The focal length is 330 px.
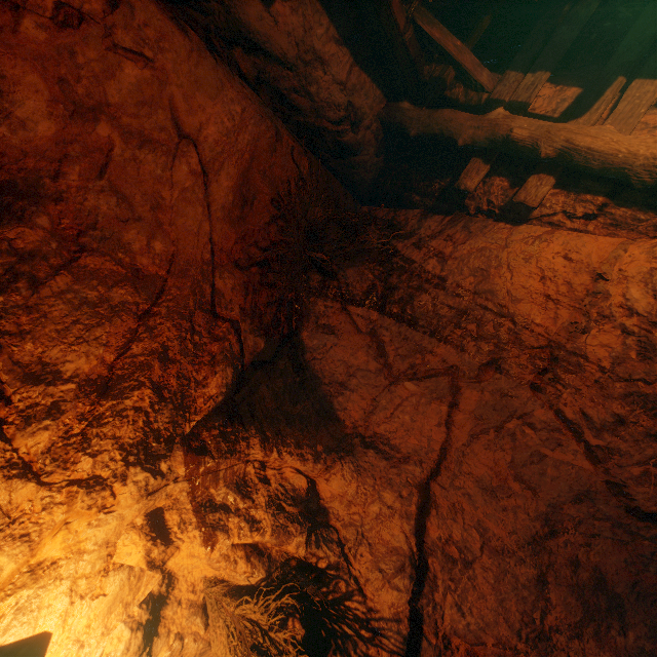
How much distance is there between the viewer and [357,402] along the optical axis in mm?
4176

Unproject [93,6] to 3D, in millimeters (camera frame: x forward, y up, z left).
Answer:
(2227, 2181, 1590)

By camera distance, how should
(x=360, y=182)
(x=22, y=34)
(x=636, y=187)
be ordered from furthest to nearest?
(x=360, y=182) > (x=636, y=187) > (x=22, y=34)

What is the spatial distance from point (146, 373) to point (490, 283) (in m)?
3.58

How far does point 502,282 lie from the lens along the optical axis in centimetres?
355

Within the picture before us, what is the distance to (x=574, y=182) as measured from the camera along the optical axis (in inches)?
127

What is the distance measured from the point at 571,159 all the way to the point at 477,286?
54.8 inches

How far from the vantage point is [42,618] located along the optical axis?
268 centimetres

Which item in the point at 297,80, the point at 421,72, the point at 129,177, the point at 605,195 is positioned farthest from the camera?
the point at 421,72

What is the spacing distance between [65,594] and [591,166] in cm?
590

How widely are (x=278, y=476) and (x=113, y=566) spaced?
1737mm

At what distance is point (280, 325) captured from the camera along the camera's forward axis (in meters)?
4.18

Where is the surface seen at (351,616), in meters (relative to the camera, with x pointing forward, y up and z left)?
(3.49, -3.06, -0.25)

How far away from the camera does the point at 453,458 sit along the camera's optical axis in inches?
141

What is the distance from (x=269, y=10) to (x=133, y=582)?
5702 millimetres

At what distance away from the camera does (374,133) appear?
4.48m

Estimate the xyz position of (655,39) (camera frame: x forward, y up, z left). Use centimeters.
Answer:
(310, 273, -309)

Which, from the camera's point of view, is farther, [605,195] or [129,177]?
[605,195]

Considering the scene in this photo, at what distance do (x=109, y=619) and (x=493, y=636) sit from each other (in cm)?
357

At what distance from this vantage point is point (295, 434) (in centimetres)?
388

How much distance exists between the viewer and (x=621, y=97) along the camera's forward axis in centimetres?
332

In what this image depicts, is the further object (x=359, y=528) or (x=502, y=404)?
(x=359, y=528)

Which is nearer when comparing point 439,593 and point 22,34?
point 22,34
